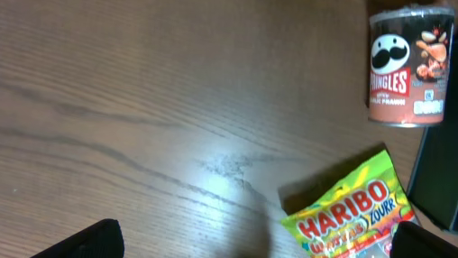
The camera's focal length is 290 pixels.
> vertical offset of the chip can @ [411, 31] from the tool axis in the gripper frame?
Move 41 millimeters up.
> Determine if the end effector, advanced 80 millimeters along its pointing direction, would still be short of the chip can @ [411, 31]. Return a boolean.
true
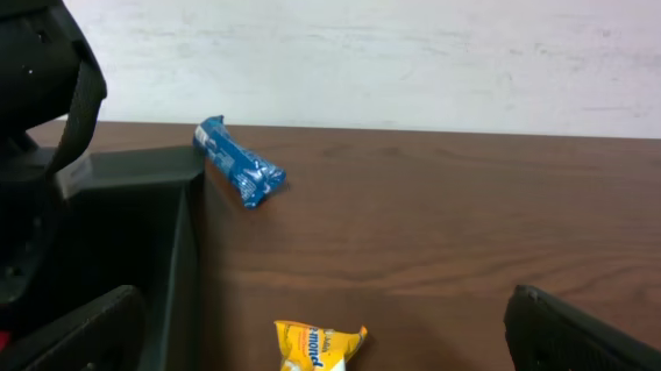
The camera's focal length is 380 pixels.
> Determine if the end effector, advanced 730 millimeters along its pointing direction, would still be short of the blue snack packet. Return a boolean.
false
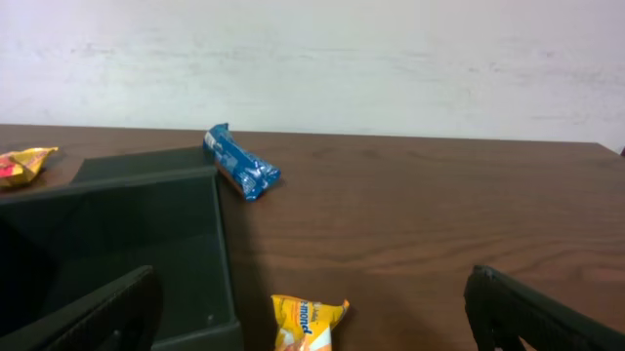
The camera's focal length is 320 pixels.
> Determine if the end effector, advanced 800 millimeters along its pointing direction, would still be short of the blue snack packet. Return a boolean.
false
